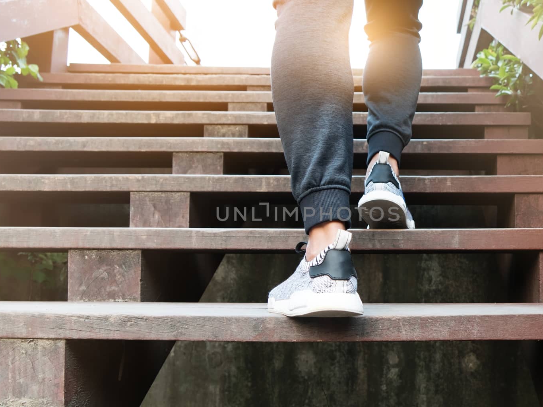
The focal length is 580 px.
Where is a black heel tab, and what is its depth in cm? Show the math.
Pixel: (335, 266)
Endpoints: (308, 270), (352, 263)
Span in pixels = sqrt((352 - 308)^2 + (270 - 263)^2) = 45 px
Actual span ≈ 7.2 cm
Distance from the camera = focal length * actual span / span in pixels = 580 * 7.2 / 45 = 92.8 cm
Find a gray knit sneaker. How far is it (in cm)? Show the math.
Pixel: (320, 284)
Endpoints: (276, 312), (352, 262)
Span in pixels = sqrt((352 - 276)^2 + (312 - 262)^2) = 91 px
Actual span ≈ 14.6 cm
Distance from the camera = focal length * actual span / span in pixels = 580 * 14.6 / 91 = 93.1 cm
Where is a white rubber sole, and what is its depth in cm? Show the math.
Pixel: (318, 305)
Endpoints: (267, 305), (362, 305)
Span in pixels = 362 - 267 = 95 px
Actual span ≈ 15.0 cm
Distance from the camera = focal length * actual span / span in pixels = 580 * 15.0 / 95 = 91.6 cm
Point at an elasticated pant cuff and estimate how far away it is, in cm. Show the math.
Pixel: (325, 207)
Endpoints: (301, 212), (349, 203)
Span in pixels = sqrt((349 - 301)^2 + (212 - 203)^2) = 49 px
Actual span ≈ 7.9 cm
Distance from the camera = focal length * actual span / span in pixels = 580 * 7.9 / 49 = 93.5 cm
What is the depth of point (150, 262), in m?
1.184
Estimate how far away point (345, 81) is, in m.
0.962
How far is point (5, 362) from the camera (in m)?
0.946
